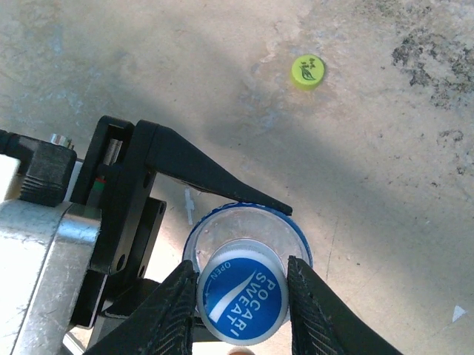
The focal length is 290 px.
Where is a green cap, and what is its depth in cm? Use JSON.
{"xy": [307, 72], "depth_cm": 25.8}
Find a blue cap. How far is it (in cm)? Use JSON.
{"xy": [243, 299], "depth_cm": 9.1}
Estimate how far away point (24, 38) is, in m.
0.288
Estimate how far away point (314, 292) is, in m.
0.069
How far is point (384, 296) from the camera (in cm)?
24.2
